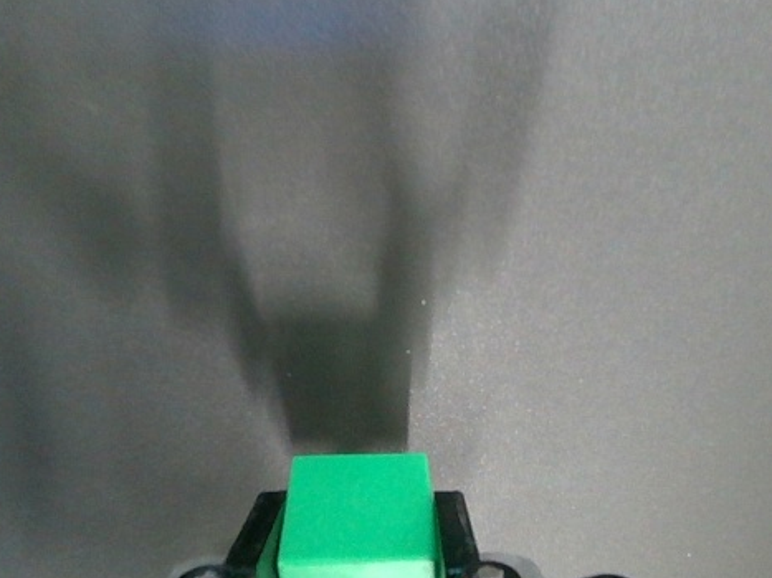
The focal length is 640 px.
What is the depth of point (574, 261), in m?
0.165
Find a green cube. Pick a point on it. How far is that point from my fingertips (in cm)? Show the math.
Where the fingertips would meet: pixel (363, 556), depth ≈ 16.4 cm
Green cube: pixel (359, 567), depth ≈ 13.4 cm
Forward = object depth - fingertip depth = 13.4 - 16.4 = -3.0 cm
Right of the fingertips ≈ 0.1 cm
Down from the fingertips ≈ -0.9 cm
Distance = √(forward² + right² + down²) = √((-3.0)² + 0.1² + (-0.9)²) = 3.1 cm
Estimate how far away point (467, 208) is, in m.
0.158
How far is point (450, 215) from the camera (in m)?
0.158
